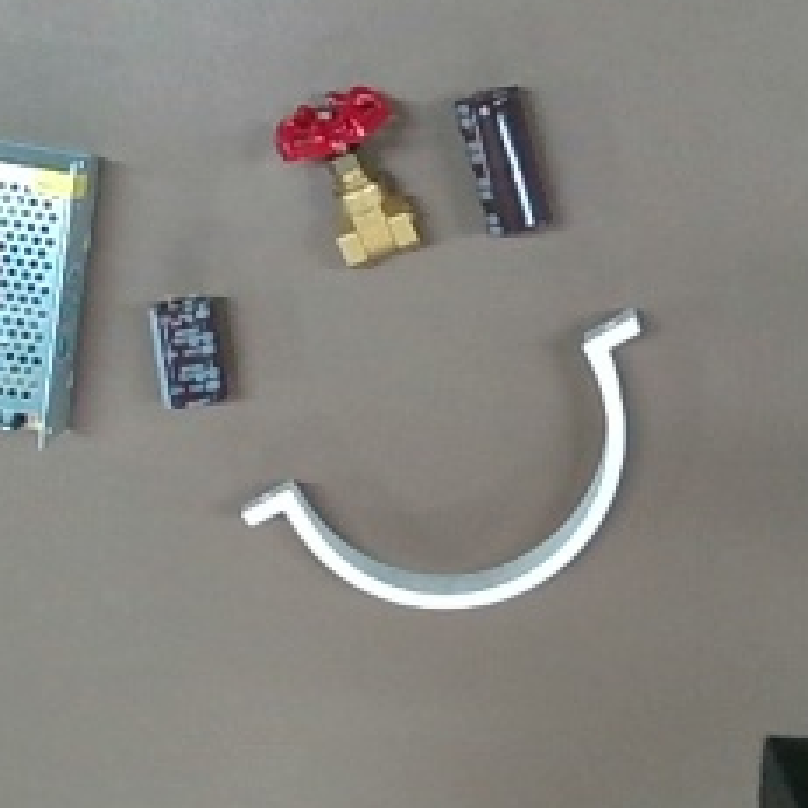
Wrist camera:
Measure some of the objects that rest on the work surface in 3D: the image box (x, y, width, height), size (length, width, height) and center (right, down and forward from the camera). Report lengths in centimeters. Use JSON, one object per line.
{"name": "white curved handle", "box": [241, 311, 403, 298], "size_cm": [19.5, 9.5, 2.5], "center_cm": [3.5, 4.0, 62.4]}

